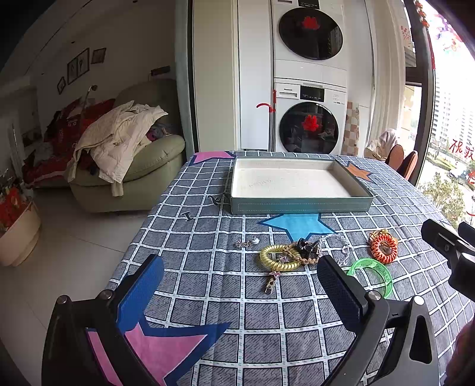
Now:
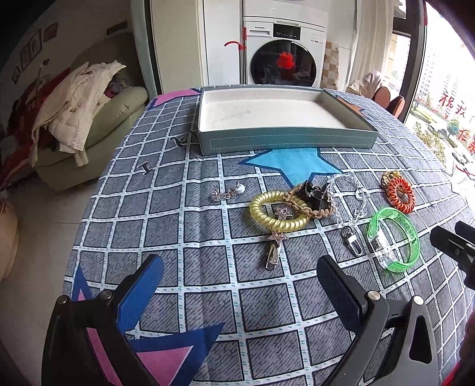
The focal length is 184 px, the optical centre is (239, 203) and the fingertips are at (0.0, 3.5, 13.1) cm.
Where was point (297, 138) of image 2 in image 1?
[303, 206]
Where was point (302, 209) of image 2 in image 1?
[294, 257]
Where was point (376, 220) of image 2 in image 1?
[354, 268]
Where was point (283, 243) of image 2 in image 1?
[279, 278]
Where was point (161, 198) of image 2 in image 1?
[199, 240]
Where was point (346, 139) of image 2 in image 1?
[344, 205]
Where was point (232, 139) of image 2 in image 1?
[254, 205]
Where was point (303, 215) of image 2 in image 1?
[295, 261]
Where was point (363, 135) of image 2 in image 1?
[360, 201]
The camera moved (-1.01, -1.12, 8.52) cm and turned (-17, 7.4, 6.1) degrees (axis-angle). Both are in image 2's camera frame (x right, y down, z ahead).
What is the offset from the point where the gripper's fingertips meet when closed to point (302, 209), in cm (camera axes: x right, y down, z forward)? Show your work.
In image 1: (294, 257)
Lens distortion: too large to triangulate
Estimated depth ≈ 15.4 cm
Right of the camera ≈ 5.5 cm
Down from the camera ≈ 0.6 cm
From the fingertips = (right, down, depth) - fingertips = (5.5, 0.6, 15.4) - (0.0, 3.5, 13.1) = (5.5, -2.9, 2.3) cm
Is that point where the fingertips would close? no
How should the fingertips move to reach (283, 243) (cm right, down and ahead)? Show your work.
In image 1: (279, 278)
Lens distortion: too large to triangulate
Estimated depth ≈ 15.2 cm
Right of the camera ≈ 3.8 cm
Down from the camera ≈ 3.5 cm
From the fingertips = (right, down, depth) - fingertips = (3.8, 3.5, 15.2) - (0.0, 3.5, 13.1) = (3.8, 0.0, 2.1) cm
Is that point where the fingertips would close? no
